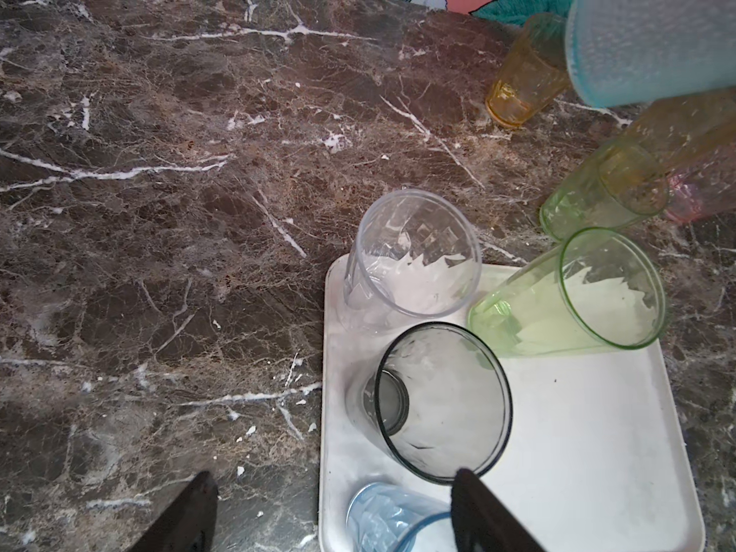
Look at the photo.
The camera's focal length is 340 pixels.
Operator: Left or right: where is the tray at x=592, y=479 relative to the jaws?
Robot: Right.
Operator: Please report the distance between the lens and the tray. In inches, please.
Robot: Approx. 13.4 inches.
